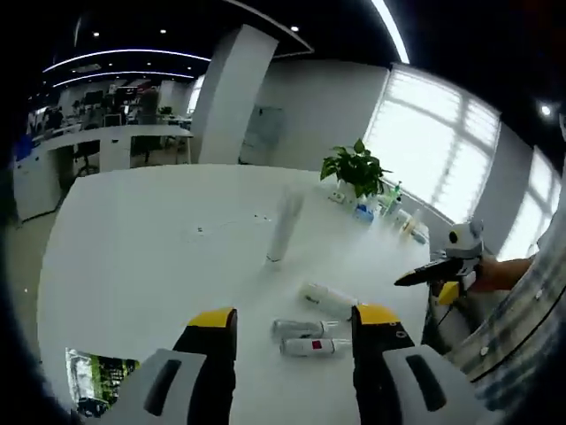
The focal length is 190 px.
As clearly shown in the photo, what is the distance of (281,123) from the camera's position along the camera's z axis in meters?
2.93

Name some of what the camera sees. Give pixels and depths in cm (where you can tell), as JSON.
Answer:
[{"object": "white table", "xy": [159, 239], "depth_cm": 35.8}, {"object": "tall white tube", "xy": [283, 227], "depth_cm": 35.4}, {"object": "potted plant", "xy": [356, 168], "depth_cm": 91.8}, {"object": "green printed packet", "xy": [95, 376]}, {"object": "larger white bottle", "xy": [327, 299], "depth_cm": 33.8}]

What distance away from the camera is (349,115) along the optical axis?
222.7cm

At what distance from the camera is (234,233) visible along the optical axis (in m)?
0.48

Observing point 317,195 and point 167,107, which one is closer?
point 317,195

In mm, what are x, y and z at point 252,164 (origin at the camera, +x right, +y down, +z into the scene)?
(-775, -1189, 3501)

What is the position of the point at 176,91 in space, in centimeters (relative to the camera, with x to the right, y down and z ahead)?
(-371.5, -428.0, 400.3)

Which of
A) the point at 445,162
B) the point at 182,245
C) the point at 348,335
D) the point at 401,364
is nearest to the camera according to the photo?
the point at 401,364

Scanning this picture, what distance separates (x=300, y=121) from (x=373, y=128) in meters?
1.20

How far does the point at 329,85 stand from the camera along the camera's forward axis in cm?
226.7

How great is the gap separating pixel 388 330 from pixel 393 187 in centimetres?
237.7

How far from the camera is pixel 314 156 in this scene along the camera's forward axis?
106.84 inches

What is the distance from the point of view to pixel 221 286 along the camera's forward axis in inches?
12.74

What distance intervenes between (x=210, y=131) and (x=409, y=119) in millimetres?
2670

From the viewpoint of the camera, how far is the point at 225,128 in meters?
2.34

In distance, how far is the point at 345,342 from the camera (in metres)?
0.27

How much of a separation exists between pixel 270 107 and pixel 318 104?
95.1 centimetres

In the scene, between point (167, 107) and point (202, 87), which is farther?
point (167, 107)
